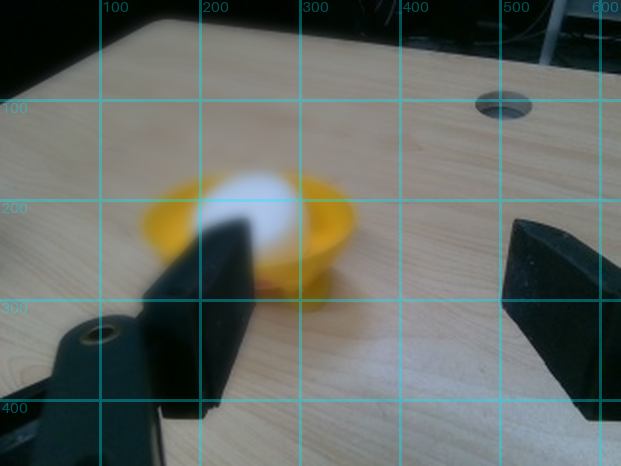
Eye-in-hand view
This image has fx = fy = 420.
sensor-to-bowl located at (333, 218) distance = 25.0 cm
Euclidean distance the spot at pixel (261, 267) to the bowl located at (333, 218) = 5.8 cm
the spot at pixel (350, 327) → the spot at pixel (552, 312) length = 17.3 cm
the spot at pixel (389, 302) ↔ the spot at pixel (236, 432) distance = 11.0 cm
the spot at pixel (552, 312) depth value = 8.0 cm
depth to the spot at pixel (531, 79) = 39.7 cm
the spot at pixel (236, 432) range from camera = 21.8 cm
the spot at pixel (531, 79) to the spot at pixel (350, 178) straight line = 22.1 cm
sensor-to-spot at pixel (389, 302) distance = 25.3 cm
